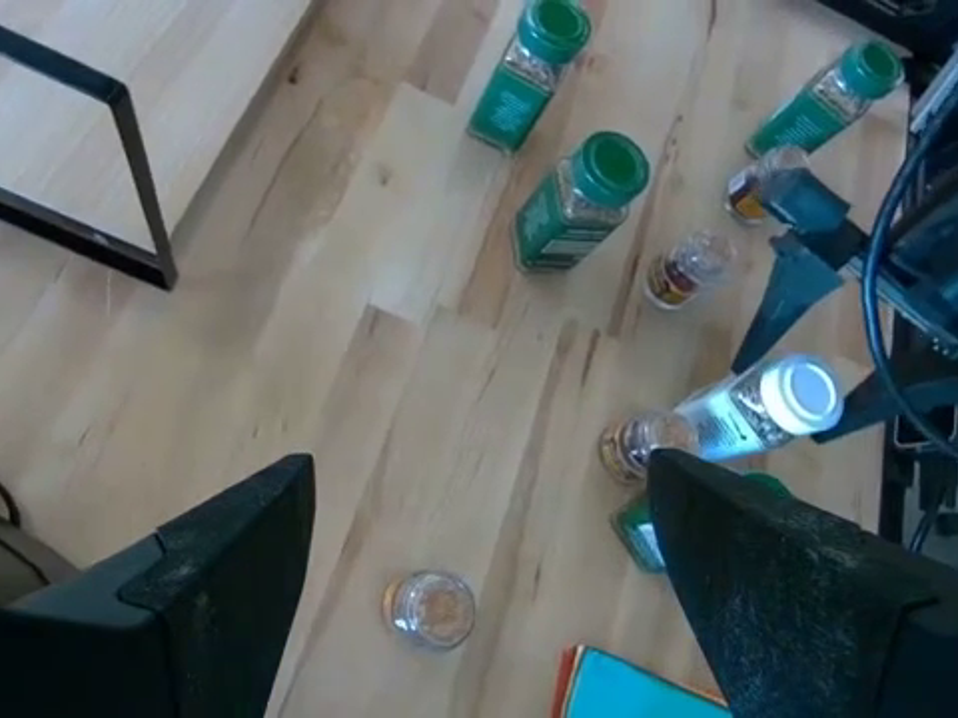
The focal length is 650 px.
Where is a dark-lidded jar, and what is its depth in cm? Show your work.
Location: (533, 62)
Opposite edges: (502, 58), (556, 85)
Apparent size = √((556 − 502)² + (85 − 58)²) = 60 px
Physical size ≈ 3.9 cm
Depth = focal length × physical size / apparent size = 650 × 3.9 / 60 = 42.2 cm
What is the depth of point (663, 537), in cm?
10.0
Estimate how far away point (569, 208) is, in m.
0.39
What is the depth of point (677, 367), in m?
0.47
